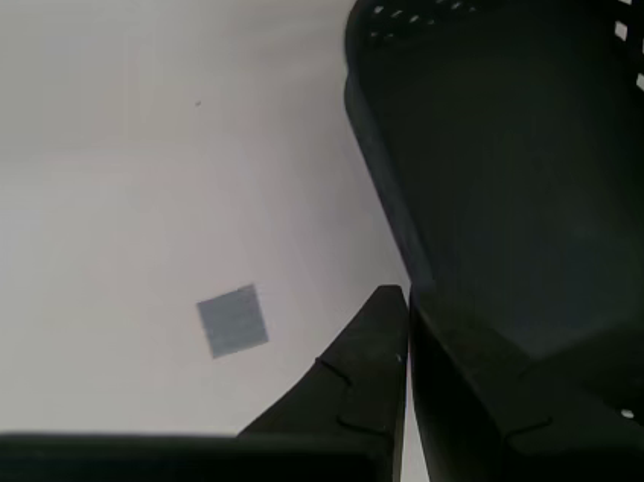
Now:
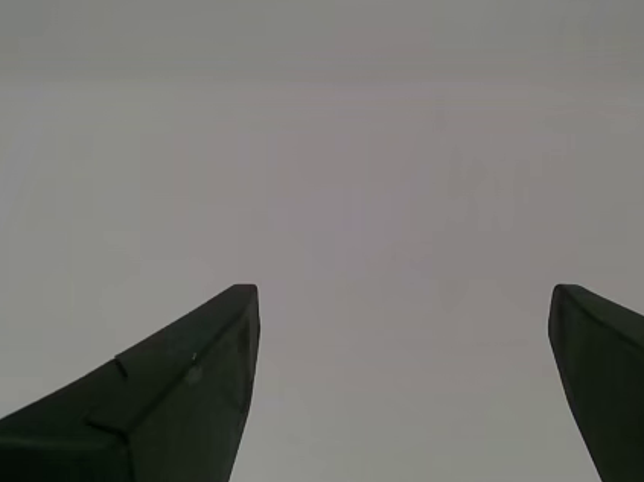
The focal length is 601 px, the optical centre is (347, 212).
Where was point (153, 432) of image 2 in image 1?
on the gripper
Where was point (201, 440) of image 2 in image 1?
on the gripper
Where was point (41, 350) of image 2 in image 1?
out of view
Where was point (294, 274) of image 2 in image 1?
out of view
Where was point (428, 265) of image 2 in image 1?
out of view
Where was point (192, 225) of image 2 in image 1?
out of view
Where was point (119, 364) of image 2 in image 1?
on the gripper
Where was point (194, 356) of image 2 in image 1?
on the gripper
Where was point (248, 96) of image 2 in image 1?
out of view
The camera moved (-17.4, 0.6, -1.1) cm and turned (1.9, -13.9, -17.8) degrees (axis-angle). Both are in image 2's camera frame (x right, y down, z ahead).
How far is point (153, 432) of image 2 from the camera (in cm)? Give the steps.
Same point in image 1: it moves with the camera, so can't triangulate
Estimated depth ≈ 6.2 cm
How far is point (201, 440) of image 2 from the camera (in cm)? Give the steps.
Same point in image 1: it moves with the camera, so can't triangulate
Estimated depth ≈ 7.6 cm
